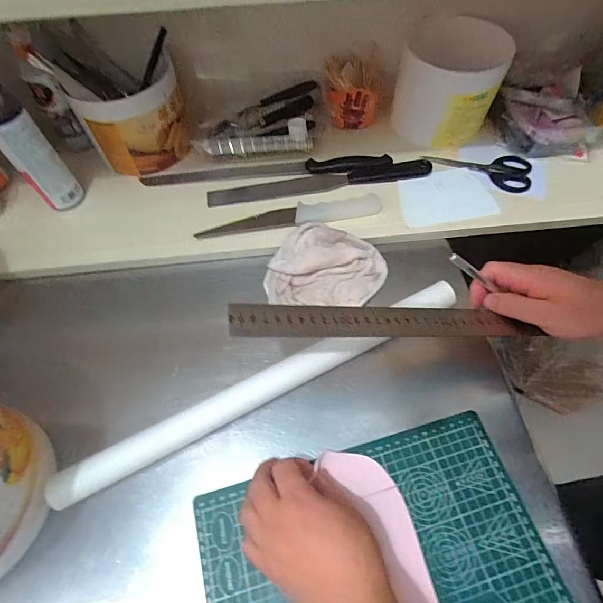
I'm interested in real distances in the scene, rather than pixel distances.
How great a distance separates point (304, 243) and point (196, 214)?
164mm

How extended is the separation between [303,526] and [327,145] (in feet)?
1.640

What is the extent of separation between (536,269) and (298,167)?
0.342 m

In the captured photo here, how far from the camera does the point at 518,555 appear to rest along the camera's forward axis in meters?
0.330

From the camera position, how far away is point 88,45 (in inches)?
18.85

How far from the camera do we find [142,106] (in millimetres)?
469

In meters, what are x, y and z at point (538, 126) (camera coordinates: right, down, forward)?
(0.356, -0.262, 0.561)

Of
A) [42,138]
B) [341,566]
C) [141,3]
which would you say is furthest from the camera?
[42,138]

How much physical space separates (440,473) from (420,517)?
1.77 inches

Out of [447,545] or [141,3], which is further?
[447,545]

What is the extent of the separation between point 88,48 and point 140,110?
0.365ft

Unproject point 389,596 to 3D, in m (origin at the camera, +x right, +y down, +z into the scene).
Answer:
(0.058, 0.193, 0.245)

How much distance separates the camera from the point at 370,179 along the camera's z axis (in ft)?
1.770

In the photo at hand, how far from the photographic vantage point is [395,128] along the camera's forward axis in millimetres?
580

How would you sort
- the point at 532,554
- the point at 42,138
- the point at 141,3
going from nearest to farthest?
1. the point at 141,3
2. the point at 532,554
3. the point at 42,138

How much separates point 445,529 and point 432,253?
333 millimetres

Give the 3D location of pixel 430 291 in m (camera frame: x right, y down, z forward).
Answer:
(0.150, -0.012, 0.436)

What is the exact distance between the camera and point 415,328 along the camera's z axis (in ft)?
1.080

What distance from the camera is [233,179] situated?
546 mm

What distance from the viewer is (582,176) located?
0.543 meters

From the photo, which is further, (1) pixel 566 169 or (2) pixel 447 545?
(1) pixel 566 169

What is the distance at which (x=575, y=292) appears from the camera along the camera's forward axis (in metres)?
0.338

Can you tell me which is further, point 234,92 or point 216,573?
point 234,92
